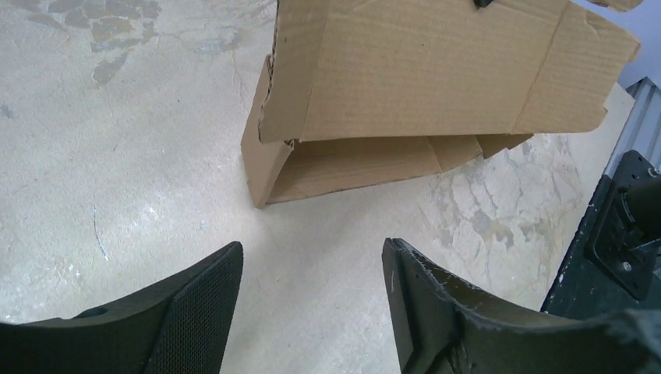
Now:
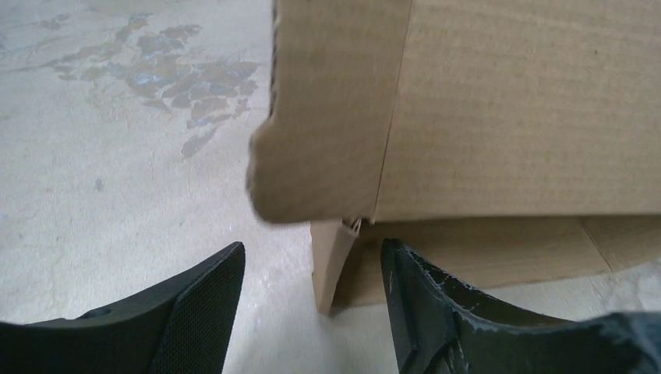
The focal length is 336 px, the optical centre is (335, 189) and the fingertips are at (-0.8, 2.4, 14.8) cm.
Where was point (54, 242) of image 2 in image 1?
out of view
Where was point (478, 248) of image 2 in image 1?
[360, 160]
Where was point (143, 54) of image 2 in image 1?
out of view
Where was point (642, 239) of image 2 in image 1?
[460, 150]
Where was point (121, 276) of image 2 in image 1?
[67, 198]
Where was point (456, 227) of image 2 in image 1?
[345, 145]
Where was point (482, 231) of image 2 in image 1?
[363, 148]
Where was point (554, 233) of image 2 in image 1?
[411, 148]
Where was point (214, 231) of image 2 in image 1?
[149, 154]
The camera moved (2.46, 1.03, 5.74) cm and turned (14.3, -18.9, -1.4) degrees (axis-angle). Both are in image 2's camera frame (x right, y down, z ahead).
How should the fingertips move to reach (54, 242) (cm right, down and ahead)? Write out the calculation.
In image 1: out of view, so can't triangulate
Depth ≈ 18.6 cm
Right of the camera ≈ -15.8 cm
Down from the camera ≈ 3.0 cm
Offset = (right, down, depth) - fingertips = (-15.8, 3.0, 18.6) - (-0.8, 2.4, 14.8) = (-15.0, 0.6, 3.8) cm
Would the fingertips close on that exact spot? no
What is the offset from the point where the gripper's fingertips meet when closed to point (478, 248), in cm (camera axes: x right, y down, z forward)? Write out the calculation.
In image 1: (360, 160)
Lens distortion: small
Corrected for the turn = (360, 160) rotated by (-14.3, 18.9, 1.4) degrees = (480, 249)
Parallax in x = 480 - 478 = 2 px, too small to triangulate
Depth ≈ 19.4 cm
Right of the camera = (x - centre x) · depth / focal length = (478 - 335) · 19.4 / 336 = 8.3 cm
Down from the camera = (y - centre y) · depth / focal length = (248 - 189) · 19.4 / 336 = 3.4 cm
Offset = (right, down, depth) - fingertips = (8.3, 3.4, 19.4) - (-0.8, 2.4, 14.8) = (9.1, 1.0, 4.6) cm
Would the fingertips close on that exact spot? no
